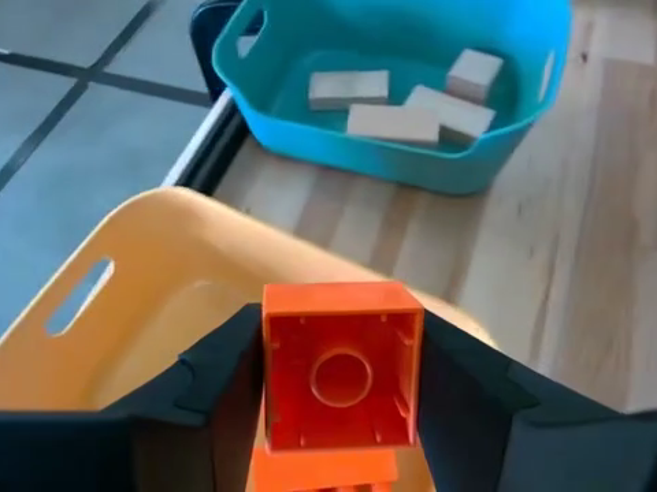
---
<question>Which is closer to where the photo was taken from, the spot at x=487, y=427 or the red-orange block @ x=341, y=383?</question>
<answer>the spot at x=487, y=427</answer>
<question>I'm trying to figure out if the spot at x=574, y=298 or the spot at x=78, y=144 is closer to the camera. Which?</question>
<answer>the spot at x=574, y=298</answer>
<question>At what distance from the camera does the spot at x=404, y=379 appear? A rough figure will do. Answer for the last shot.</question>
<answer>9 cm</answer>
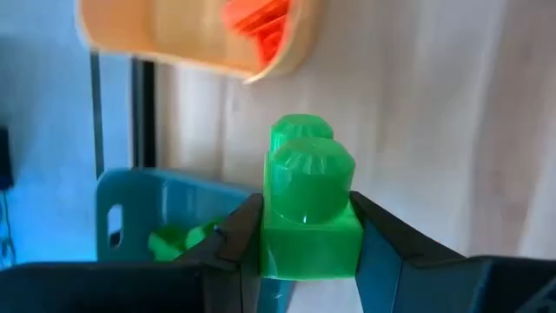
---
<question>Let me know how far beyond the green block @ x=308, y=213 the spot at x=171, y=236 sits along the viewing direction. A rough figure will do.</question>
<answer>24 cm</answer>
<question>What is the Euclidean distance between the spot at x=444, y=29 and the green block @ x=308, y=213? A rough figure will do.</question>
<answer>20 cm</answer>
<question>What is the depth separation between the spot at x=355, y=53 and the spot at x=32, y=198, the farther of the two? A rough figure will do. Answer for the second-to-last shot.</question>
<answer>103 cm</answer>
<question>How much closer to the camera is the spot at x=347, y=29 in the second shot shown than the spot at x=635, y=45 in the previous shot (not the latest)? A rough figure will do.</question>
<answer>13 cm</answer>
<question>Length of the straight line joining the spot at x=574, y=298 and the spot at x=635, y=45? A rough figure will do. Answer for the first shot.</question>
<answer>24 cm</answer>
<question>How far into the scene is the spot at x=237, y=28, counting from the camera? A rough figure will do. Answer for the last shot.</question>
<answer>24 cm</answer>
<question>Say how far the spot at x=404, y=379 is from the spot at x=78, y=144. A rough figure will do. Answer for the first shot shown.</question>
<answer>174 cm</answer>
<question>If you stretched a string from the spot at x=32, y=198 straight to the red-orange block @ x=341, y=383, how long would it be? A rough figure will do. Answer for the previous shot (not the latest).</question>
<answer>166 cm</answer>
